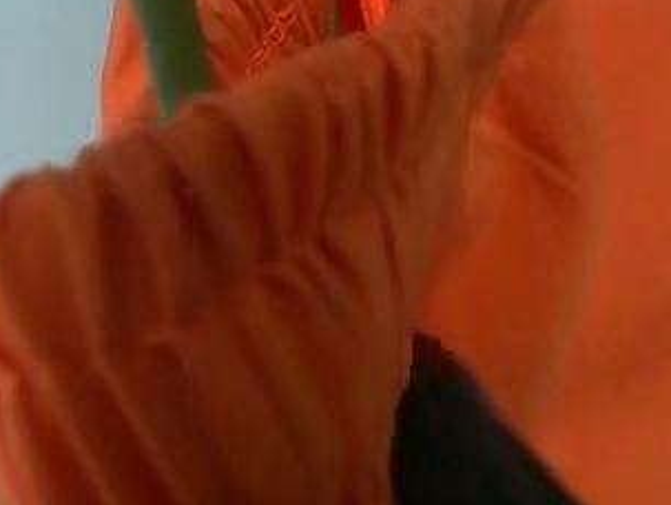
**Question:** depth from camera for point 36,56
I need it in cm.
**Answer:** 27.4

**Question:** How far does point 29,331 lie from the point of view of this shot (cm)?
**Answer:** 5.9

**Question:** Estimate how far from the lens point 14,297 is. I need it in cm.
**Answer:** 5.8

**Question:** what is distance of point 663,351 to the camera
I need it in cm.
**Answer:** 18.7

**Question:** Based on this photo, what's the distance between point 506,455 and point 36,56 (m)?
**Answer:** 0.246

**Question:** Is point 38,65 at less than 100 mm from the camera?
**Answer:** no

